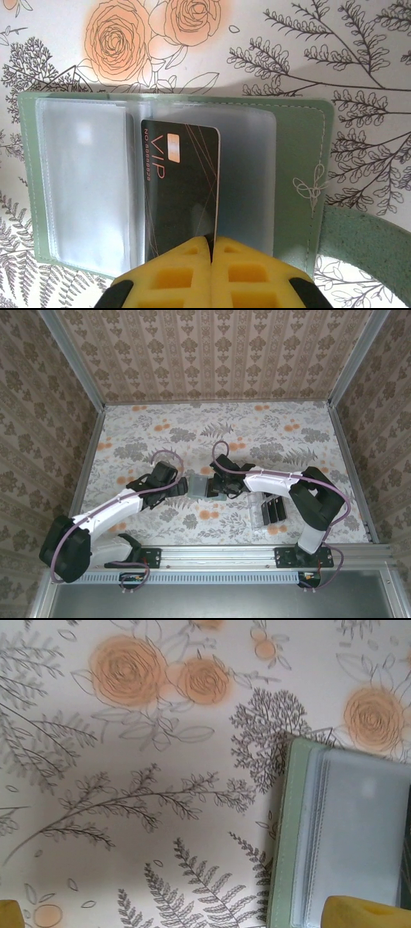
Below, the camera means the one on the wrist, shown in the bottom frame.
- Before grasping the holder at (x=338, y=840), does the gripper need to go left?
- no
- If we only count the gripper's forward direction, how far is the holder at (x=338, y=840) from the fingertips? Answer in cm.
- 6.5cm in the pointing direction.
